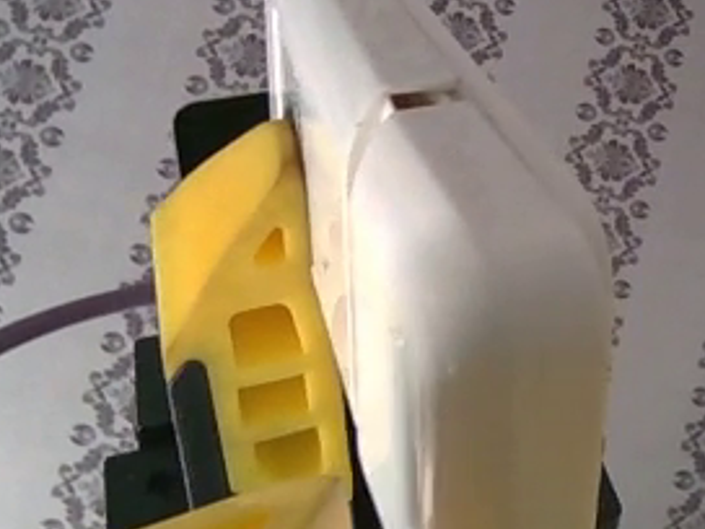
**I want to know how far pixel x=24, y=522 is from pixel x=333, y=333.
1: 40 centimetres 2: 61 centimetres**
2

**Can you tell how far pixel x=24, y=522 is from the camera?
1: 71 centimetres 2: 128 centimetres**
1

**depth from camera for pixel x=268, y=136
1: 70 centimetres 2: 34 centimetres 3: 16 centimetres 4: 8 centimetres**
3

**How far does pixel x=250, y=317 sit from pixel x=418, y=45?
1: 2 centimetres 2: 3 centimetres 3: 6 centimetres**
3

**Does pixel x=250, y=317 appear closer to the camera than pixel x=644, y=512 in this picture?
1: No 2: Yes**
2

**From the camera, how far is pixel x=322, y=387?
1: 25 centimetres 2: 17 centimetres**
2

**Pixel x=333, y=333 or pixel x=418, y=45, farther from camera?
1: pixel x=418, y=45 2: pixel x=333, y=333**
2

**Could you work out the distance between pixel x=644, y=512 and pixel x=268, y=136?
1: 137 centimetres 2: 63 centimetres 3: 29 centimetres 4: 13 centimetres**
2

